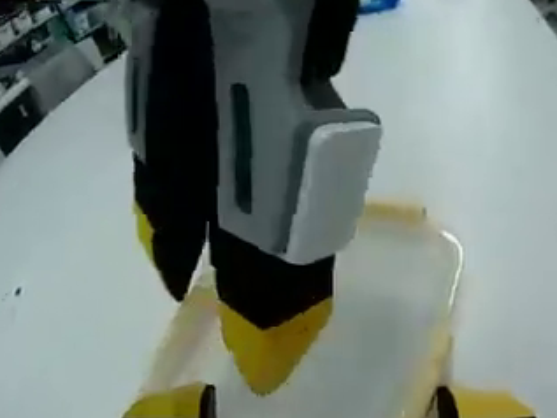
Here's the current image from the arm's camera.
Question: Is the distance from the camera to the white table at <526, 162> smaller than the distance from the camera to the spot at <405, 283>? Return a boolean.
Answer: False

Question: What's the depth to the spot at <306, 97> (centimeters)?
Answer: 6.4cm.

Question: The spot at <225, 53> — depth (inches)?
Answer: 2.8in.

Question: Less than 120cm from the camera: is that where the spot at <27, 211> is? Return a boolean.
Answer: True

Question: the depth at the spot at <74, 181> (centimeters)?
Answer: 49.4cm.

